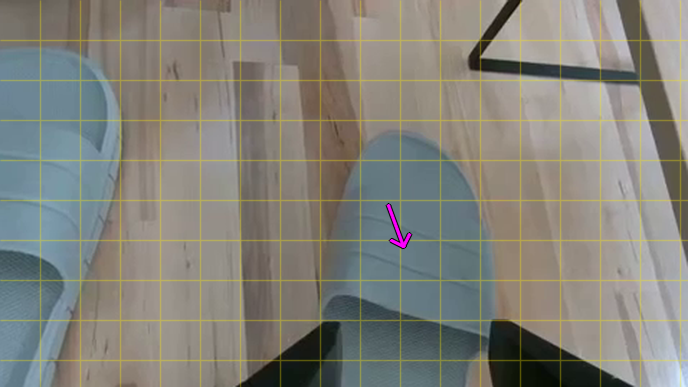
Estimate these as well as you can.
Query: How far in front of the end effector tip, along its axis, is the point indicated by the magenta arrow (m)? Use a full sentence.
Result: Measured along the approach axis, the fingertips are short of the point indicated by the magenta arrow by 0.143 metres.
